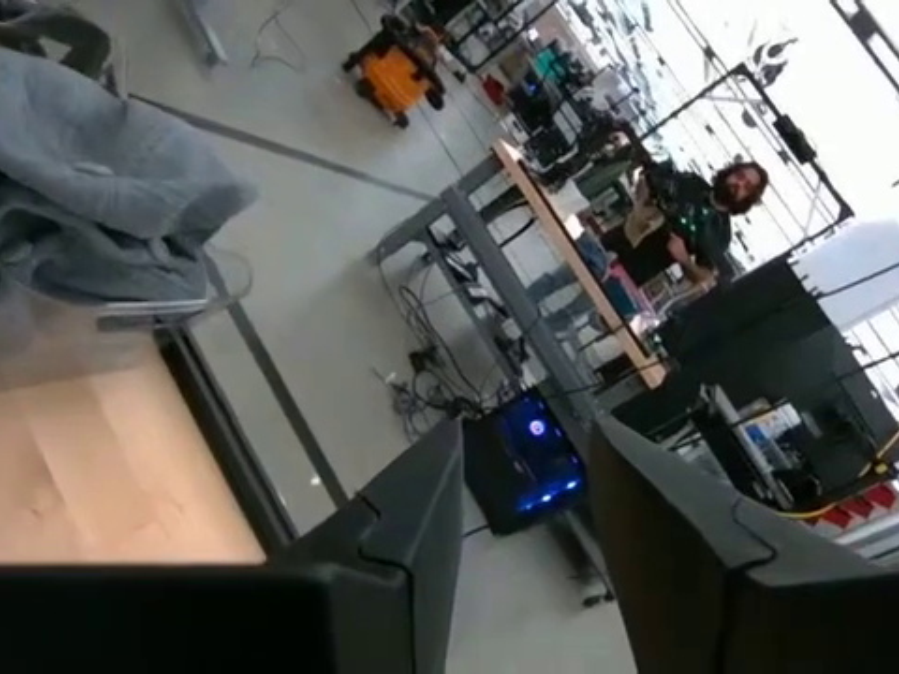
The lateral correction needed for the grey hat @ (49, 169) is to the left.
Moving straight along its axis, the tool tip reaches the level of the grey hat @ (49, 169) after 7.2 in.
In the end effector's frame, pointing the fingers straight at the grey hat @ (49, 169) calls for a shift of 7.9 in left and 1.3 in up.
